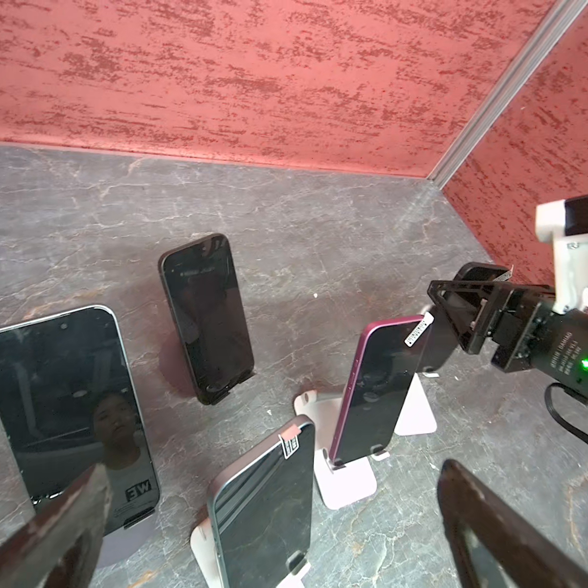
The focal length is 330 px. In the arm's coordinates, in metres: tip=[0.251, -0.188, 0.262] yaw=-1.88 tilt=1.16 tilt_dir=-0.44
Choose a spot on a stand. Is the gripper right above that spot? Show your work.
Stand: pixel (200, 540)
Spot straight below the gripper: (214, 523)
Error right in the picture ≈ 0.013 m, ignoring height (the point only appears left of the landing spot because of the viewpoint)
Error up in the picture ≈ 0.003 m
Picture right, in the arm's axes = (cos(yaw), sin(yaw)) = (cos(-1.88), sin(-1.88)) = (-0.304, -0.953)
Picture up, in the arm's axes = (-sin(yaw), cos(yaw)) = (0.953, -0.304)
Move = error right * picture right + error up * picture up = 0.013 * (-0.304, -0.953) + 0.003 * (0.953, -0.304) = (-0.001, -0.013) m
New position = tip + move = (0.251, -0.188) + (-0.001, -0.013) = (0.250, -0.201) m
Distance to move = sqrt((-0.001)^2 + (-0.013)^2) = 0.013 m
Lined up (within 0.02 m)? 0.013 < 0.02, so yes
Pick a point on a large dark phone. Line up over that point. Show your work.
Large dark phone: pixel (197, 268)
Spot straight below the gripper: (214, 523)
Error right in the picture ≈ -0.029 m
Error up in the picture ≈ 0.177 m
Picture right, in the arm's axes = (cos(yaw), sin(yaw)) = (cos(-1.88), sin(-1.88)) = (-0.304, -0.953)
Picture up, in the arm's axes = (-sin(yaw), cos(yaw)) = (0.953, -0.304)
Move = error right * picture right + error up * picture up = -0.029 * (-0.304, -0.953) + 0.177 * (0.953, -0.304) = (0.177, -0.026) m
New position = tip + move = (0.251, -0.188) + (0.177, -0.026) = (0.428, -0.214) m
Distance to move = sqrt(0.177^2 + (-0.026)^2) = 0.179 m
Lined up to begin with (within 0.02 m)? 0.179 >= 0.02, so no
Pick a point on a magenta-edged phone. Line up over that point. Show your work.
Magenta-edged phone: pixel (386, 360)
Spot straight below the gripper: (214, 523)
Error right in the picture ≈ 0.134 m
Error up in the picture ≈ 0.111 m
Picture right, in the arm's axes = (cos(yaw), sin(yaw)) = (cos(-1.88), sin(-1.88)) = (-0.304, -0.953)
Picture up, in the arm's axes = (-sin(yaw), cos(yaw)) = (0.953, -0.304)
Move = error right * picture right + error up * picture up = 0.134 * (-0.304, -0.953) + 0.111 * (0.953, -0.304) = (0.065, -0.161) m
New position = tip + move = (0.251, -0.188) + (0.065, -0.161) = (0.316, -0.349) m
Distance to move = sqrt(0.065^2 + (-0.161)^2) = 0.174 m
Lined up to begin with (within 0.02 m)? 0.174 >= 0.02, so no
